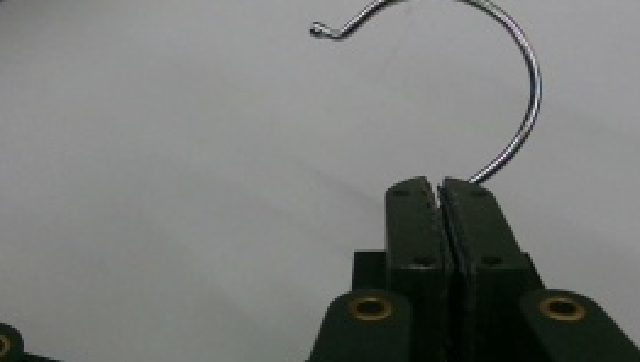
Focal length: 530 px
What's the 3D distance the point at (572, 233) to the point at (67, 177)?
18 centimetres
Between the point at (67, 177) and the point at (597, 299), what's closest to the camera?
The point at (597, 299)
How far off is the point at (572, 233) from whoever took this picture?
17 centimetres
In this picture, how far from the camera is the point at (40, 138)?
22 centimetres
Along the viewing direction, how far away is the point at (79, 299)?
18 centimetres
How far apart, point to point, are the point at (597, 299) and the point at (509, 140)?
7 centimetres
In this picture, how far from the camera is the point at (106, 280)?
18 centimetres
At what distance from the camera does the point at (509, 140) appear?
20 centimetres
